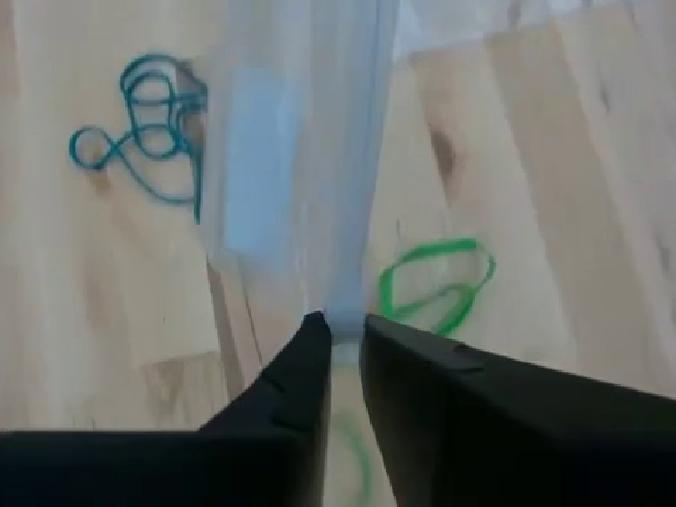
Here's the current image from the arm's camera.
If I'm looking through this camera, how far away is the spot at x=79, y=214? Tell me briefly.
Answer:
The depth is 9.2 inches.
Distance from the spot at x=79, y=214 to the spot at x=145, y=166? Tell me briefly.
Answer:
About 1.7 inches apart.
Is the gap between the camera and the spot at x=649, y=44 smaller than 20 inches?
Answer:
yes
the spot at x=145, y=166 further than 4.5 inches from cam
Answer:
yes
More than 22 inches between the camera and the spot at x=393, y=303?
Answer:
no
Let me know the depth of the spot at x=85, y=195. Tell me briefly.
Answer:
I'd estimate 9.3 inches.
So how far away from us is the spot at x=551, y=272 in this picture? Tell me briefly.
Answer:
Maybe 9.6 inches.
